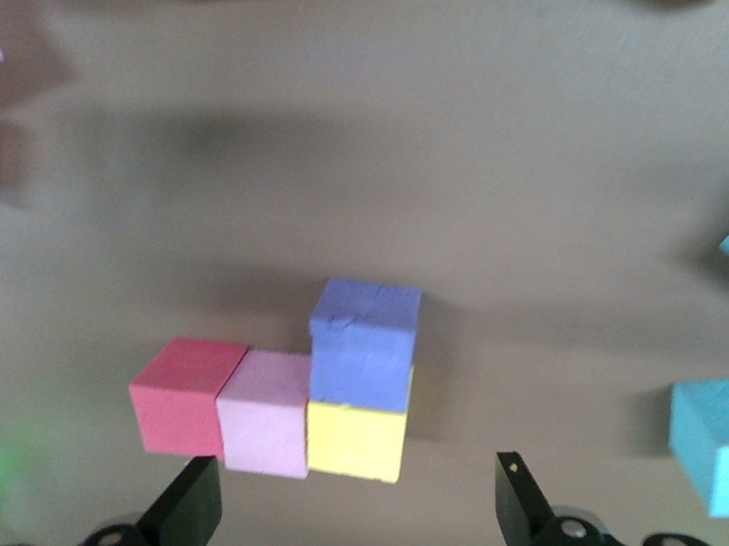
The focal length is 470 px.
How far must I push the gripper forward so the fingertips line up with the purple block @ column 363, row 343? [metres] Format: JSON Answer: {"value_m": 0.111}
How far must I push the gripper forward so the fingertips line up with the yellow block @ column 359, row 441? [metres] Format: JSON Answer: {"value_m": 0.133}
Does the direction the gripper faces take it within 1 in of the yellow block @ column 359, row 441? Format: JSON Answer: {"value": false}
